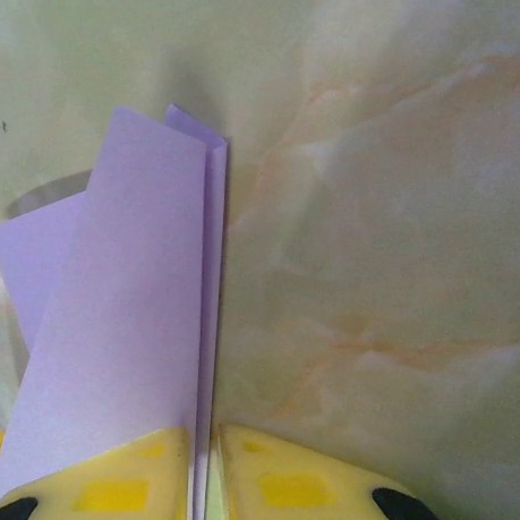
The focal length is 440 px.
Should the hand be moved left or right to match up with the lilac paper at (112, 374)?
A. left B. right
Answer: A
